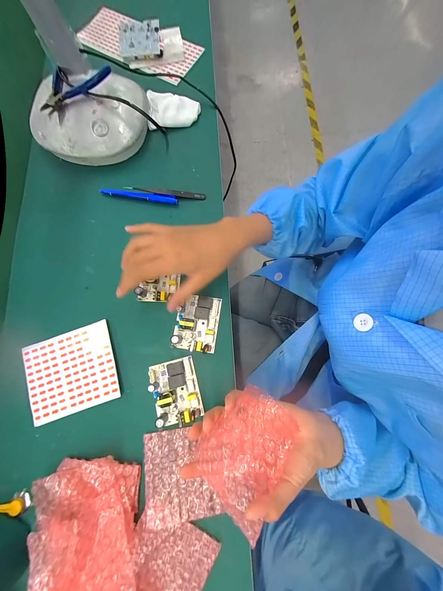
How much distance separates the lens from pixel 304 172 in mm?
1275

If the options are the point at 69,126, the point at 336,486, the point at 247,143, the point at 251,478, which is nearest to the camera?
the point at 251,478

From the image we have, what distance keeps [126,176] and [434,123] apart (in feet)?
1.356

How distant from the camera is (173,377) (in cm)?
28.1

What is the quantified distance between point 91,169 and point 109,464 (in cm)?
45.6

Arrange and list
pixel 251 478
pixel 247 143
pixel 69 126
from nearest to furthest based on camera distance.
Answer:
pixel 251 478
pixel 69 126
pixel 247 143

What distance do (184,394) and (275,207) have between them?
288mm

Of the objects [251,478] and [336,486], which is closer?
[251,478]

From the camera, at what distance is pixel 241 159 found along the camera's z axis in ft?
3.886

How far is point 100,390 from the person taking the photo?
290mm

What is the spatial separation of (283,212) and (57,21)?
1.312ft

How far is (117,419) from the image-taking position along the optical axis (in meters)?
0.288

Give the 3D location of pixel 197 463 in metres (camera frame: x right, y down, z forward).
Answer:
(-0.026, 0.186, 0.233)

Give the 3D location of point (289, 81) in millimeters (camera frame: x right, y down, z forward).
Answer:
(440, -1377, 1355)

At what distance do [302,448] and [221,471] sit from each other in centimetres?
8.6

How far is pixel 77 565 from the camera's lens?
0.711ft

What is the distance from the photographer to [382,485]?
0.812 feet

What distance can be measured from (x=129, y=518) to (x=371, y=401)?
1.074ft

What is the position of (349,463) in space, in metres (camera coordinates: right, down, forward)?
(0.142, 0.187, 0.234)

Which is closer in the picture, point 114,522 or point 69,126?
point 114,522

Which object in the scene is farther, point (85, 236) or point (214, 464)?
point (85, 236)

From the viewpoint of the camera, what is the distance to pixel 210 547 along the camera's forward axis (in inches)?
9.95

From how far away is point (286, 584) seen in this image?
1.346ft
